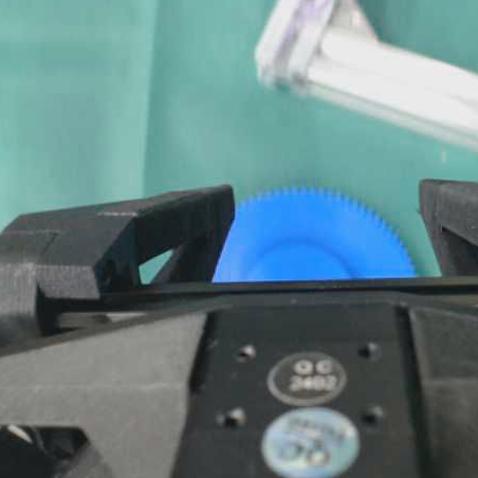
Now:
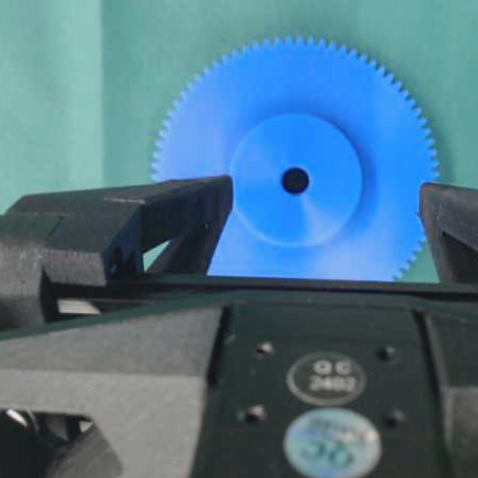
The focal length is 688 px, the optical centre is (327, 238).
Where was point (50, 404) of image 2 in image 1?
moved
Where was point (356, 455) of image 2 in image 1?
moved
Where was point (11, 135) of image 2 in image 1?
hidden
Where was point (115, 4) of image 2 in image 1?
[156, 169]
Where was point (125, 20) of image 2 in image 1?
[162, 182]
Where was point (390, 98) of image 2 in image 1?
[370, 254]
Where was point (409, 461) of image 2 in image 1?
on the gripper
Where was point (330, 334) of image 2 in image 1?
moved
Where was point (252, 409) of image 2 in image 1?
on the gripper
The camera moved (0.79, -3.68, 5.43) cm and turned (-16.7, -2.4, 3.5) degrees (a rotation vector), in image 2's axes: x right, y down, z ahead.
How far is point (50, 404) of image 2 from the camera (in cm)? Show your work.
In image 1: it moved, so can't triangulate
Depth by eye: about 8.7 cm
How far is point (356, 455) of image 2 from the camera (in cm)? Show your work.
In image 1: it moved, so can't triangulate
Depth by eye: about 7.5 cm
